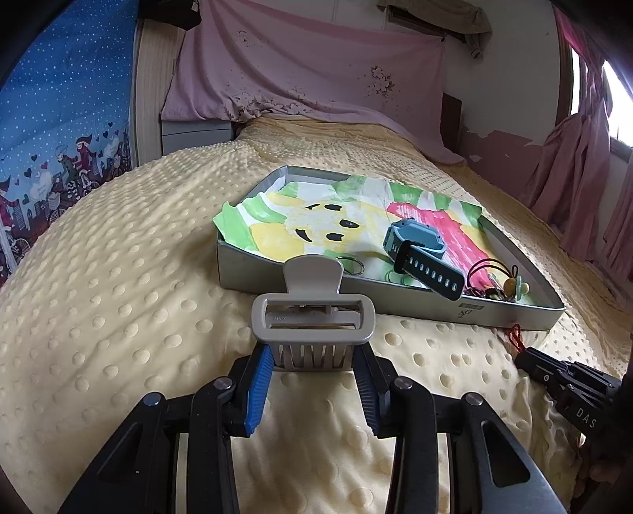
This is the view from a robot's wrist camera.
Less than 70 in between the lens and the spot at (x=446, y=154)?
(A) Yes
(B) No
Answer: (A)
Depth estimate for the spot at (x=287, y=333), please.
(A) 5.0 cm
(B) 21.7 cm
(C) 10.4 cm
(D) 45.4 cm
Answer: (C)
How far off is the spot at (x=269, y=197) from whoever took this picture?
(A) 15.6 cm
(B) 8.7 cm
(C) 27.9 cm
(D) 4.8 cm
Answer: (C)
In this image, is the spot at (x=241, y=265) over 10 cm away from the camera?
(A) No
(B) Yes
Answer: (B)
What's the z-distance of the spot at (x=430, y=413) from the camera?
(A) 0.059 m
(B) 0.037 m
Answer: (A)
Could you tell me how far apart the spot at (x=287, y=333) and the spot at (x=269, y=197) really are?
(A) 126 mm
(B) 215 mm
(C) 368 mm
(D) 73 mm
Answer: (B)
